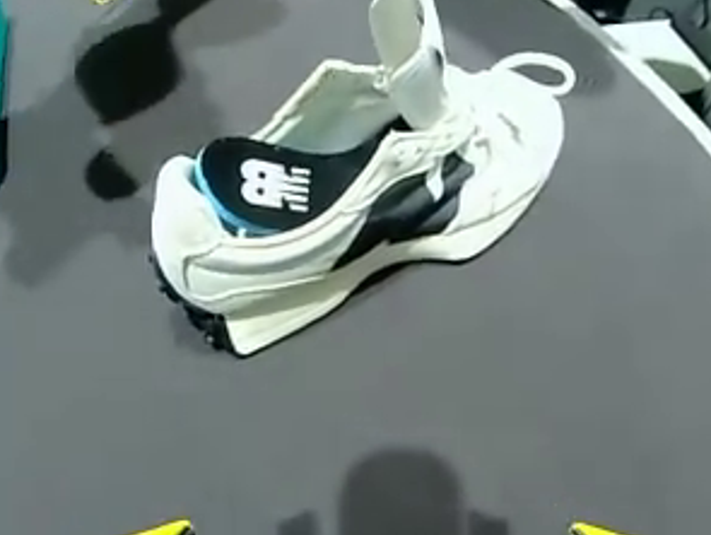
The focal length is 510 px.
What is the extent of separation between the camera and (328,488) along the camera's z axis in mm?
266

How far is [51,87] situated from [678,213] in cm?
60.9

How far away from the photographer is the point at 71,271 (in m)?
0.34

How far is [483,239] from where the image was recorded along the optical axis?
0.33m

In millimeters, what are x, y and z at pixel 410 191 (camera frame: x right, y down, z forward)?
(29, -41, 271)

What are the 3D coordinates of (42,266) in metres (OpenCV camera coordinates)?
(-0.240, -0.010, 0.340)

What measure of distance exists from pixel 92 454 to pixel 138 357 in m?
0.07

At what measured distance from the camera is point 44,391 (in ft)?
0.96

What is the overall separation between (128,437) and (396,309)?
186 millimetres

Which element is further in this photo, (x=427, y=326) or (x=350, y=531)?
(x=427, y=326)

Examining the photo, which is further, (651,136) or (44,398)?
(651,136)

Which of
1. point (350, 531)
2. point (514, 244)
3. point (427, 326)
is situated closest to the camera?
point (350, 531)

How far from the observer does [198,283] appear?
0.818 ft

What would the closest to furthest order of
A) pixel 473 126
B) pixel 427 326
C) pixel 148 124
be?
pixel 473 126 → pixel 427 326 → pixel 148 124

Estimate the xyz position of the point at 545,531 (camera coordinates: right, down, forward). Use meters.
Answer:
(0.109, 0.150, 0.250)

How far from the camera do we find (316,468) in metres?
0.27

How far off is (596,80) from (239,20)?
1.187ft

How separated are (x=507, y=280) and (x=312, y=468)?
174 mm

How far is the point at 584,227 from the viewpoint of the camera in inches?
13.91

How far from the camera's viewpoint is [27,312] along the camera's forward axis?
0.32 meters

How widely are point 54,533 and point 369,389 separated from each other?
225mm

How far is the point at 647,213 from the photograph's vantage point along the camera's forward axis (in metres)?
0.36

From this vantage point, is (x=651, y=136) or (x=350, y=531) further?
(x=651, y=136)
